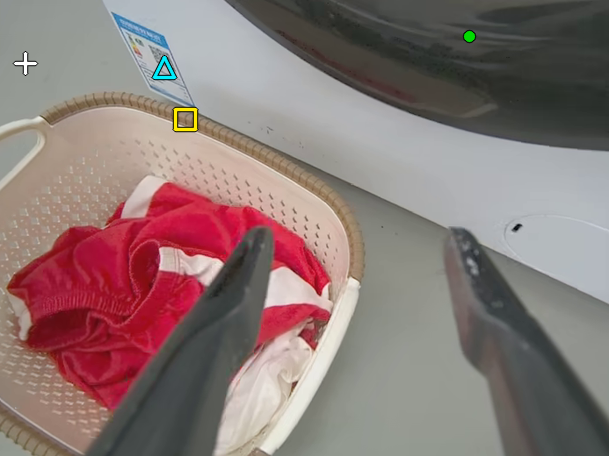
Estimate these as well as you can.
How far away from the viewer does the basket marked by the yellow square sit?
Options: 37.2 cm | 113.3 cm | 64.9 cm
37.2 cm
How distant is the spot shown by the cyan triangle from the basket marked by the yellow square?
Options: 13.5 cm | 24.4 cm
13.5 cm
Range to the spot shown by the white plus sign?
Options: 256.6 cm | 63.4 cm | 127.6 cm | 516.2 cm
63.4 cm
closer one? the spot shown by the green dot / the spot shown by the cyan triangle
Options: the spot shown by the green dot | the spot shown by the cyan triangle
the spot shown by the green dot
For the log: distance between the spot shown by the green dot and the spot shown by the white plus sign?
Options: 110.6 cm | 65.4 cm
65.4 cm
